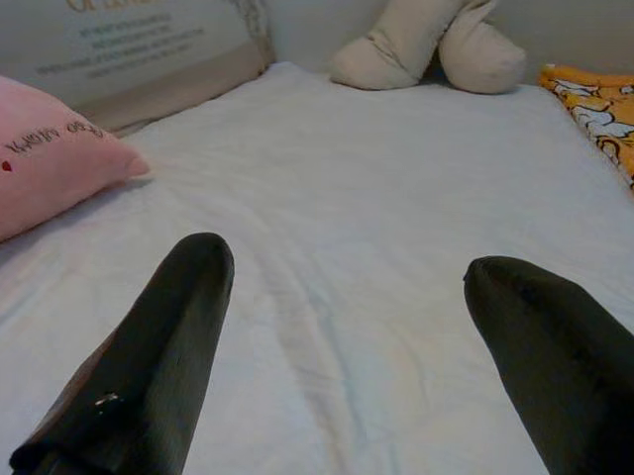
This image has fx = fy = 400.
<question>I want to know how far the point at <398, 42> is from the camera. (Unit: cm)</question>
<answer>97.4 centimetres.</answer>
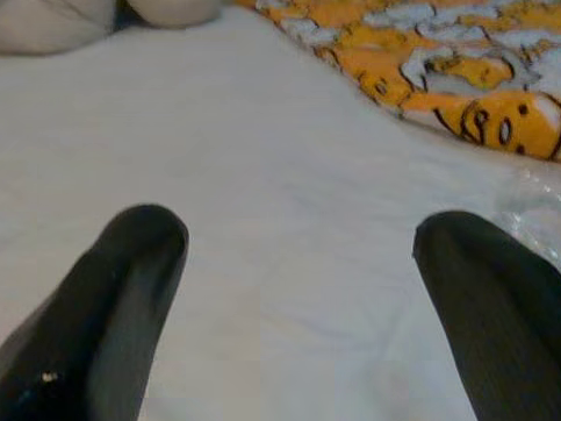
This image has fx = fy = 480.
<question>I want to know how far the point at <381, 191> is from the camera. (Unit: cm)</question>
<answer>46.9 centimetres.</answer>
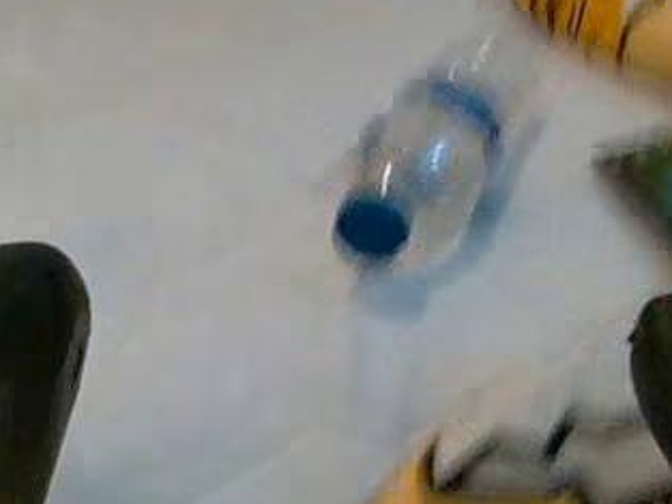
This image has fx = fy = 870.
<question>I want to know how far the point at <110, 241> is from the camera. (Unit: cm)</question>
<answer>43.8 centimetres.</answer>
